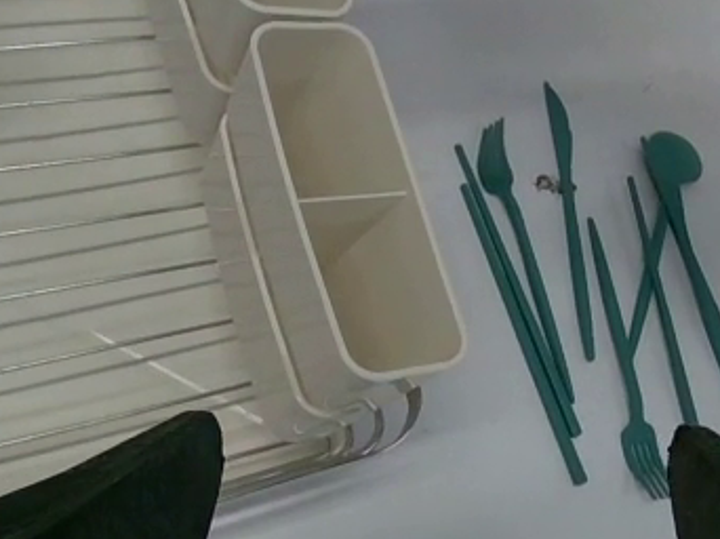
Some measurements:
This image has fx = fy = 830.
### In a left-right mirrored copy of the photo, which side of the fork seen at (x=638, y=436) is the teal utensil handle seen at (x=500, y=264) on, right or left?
right

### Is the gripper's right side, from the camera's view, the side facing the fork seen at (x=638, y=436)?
yes

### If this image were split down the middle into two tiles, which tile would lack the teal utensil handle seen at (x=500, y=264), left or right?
left

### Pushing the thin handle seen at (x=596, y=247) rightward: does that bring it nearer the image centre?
no

